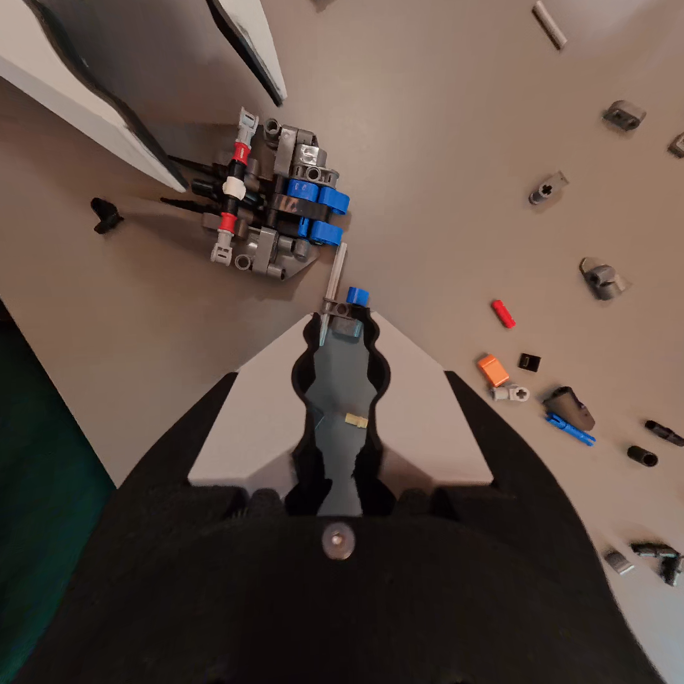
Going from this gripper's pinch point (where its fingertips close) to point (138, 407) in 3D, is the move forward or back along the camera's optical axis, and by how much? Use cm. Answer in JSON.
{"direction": "forward", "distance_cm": 2.1}

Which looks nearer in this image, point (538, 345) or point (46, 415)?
point (538, 345)

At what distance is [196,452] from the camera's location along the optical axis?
68 millimetres

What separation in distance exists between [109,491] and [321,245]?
0.229 metres

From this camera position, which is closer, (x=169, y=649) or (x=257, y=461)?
(x=169, y=649)

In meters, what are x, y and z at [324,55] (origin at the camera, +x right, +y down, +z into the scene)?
(-0.009, -0.150, 0.150)

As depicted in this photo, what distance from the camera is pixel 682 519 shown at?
0.144 metres

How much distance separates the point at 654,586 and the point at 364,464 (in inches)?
6.25

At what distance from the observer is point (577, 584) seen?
4.8 centimetres

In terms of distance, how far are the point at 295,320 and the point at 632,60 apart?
204 millimetres

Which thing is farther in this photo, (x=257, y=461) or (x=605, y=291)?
(x=605, y=291)

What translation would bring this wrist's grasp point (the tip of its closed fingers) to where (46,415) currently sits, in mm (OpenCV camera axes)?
(-187, 62, 29)

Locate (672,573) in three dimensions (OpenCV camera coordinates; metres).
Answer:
(0.163, 0.114, 0.141)

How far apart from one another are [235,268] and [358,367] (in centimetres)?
8.9

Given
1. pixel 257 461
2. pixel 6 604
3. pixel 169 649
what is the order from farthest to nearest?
pixel 6 604, pixel 257 461, pixel 169 649

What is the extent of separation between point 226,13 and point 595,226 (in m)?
0.174

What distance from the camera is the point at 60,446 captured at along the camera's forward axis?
0.185 meters

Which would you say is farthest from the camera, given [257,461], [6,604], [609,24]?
[6,604]

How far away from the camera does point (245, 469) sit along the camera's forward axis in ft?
0.212

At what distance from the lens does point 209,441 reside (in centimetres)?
7.1

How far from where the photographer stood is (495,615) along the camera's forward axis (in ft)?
0.136

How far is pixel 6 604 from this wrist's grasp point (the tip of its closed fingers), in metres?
0.245

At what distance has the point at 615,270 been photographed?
13.7 centimetres

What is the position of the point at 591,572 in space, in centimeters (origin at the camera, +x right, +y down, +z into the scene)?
(4.3, 4.0, 4.9)

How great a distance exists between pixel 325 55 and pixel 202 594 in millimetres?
216

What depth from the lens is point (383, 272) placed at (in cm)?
15.4

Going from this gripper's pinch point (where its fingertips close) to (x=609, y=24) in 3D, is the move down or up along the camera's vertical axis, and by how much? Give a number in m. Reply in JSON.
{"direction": "up", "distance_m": 0.135}
